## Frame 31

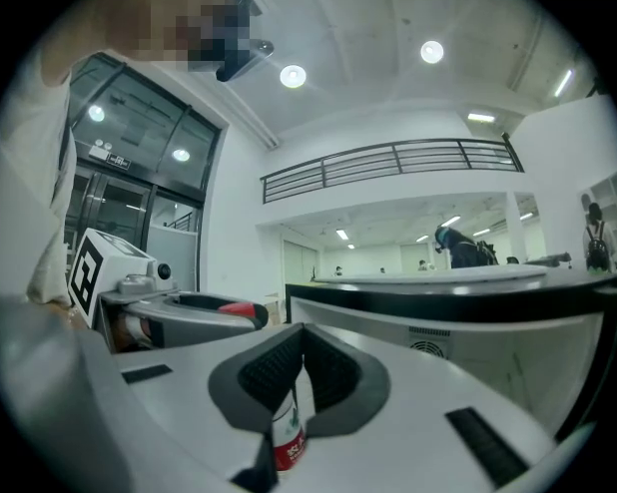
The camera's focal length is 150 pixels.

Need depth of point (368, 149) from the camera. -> 2.71 meters
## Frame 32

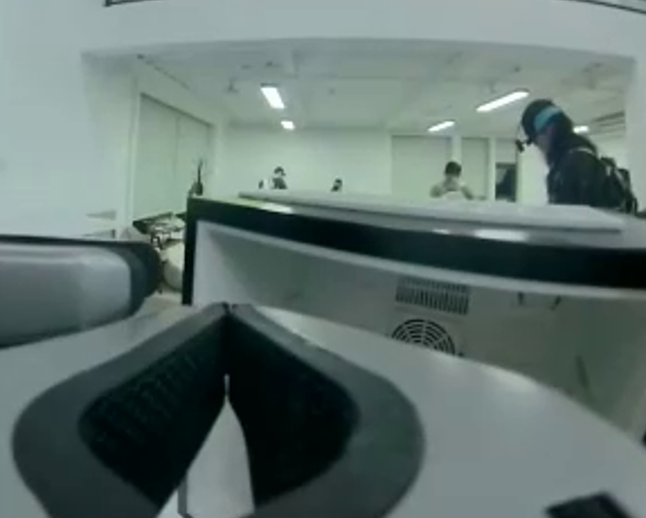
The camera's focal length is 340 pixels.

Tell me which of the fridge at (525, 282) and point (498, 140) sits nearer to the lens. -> The fridge at (525, 282)
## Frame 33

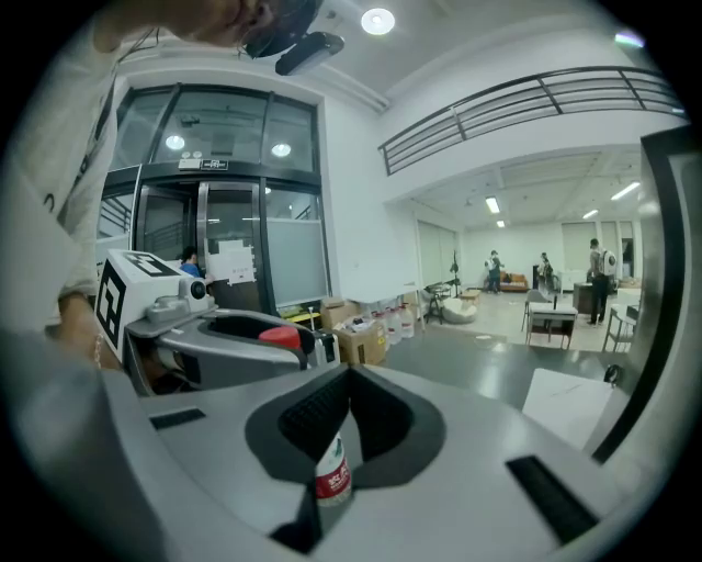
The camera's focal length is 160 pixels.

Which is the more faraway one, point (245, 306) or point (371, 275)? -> Point (371, 275)
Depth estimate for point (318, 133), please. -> 2.35 meters
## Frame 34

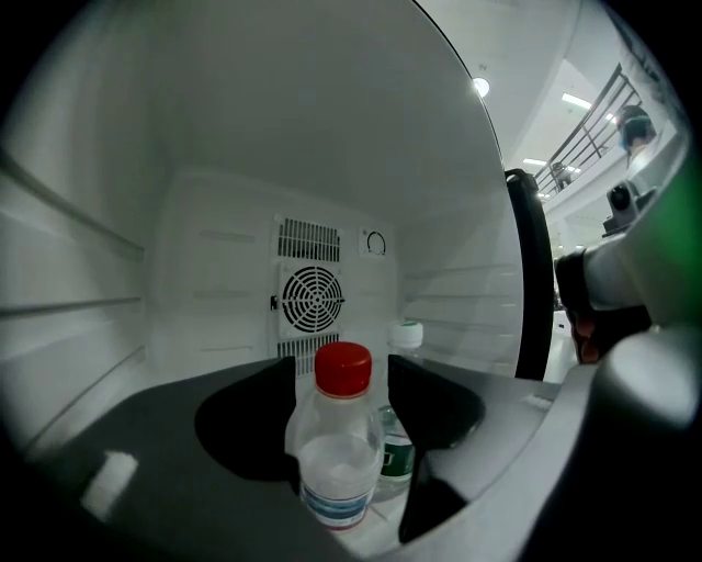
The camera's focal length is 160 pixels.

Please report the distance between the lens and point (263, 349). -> 0.16 meters
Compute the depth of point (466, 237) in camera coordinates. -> 0.21 meters
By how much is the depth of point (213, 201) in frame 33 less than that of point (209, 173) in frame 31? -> 0.94 meters
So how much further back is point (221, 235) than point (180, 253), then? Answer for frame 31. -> 0.47 meters
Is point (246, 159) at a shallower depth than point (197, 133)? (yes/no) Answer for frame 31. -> No
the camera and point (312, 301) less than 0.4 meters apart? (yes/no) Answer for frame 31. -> Yes
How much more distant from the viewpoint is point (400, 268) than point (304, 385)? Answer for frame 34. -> 0.11 meters
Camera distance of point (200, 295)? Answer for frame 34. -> 0.13 meters
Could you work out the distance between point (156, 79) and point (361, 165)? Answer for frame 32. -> 3.92 meters
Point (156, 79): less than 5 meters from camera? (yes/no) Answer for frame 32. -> Yes
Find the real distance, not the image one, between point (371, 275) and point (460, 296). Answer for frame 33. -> 2.96 meters
